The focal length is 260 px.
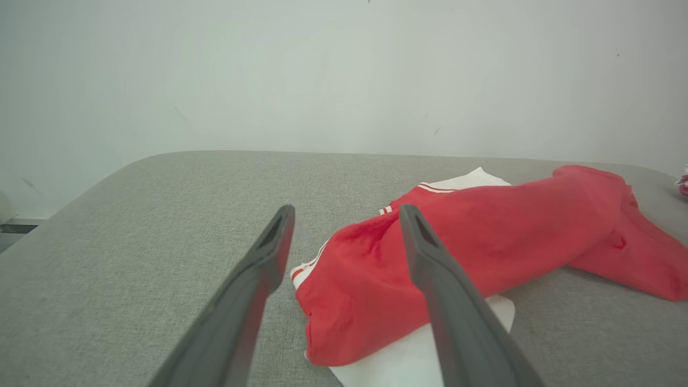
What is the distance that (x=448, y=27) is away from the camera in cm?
51.0

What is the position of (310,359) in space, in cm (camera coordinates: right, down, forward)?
(-2.0, 9.3, 15.4)

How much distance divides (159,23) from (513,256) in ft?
2.282

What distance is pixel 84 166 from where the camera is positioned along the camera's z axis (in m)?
0.630

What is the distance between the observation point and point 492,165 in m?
0.440

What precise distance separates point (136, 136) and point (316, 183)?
53.6 cm

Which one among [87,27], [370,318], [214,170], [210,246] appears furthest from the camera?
[87,27]

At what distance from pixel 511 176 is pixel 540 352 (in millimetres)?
290

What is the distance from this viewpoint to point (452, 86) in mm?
570

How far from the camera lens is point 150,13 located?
474mm

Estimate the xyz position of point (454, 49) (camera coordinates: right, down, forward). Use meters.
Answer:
(0.230, -0.327, 0.530)

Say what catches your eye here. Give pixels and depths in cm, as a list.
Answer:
- garment [483,241]: 19.5 cm

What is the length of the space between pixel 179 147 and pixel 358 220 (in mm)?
554

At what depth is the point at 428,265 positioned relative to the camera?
82 mm

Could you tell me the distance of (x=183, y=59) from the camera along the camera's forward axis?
0.520 metres

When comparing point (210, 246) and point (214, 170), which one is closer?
point (210, 246)

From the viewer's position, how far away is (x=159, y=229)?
0.269m

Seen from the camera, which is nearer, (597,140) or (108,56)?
(108,56)
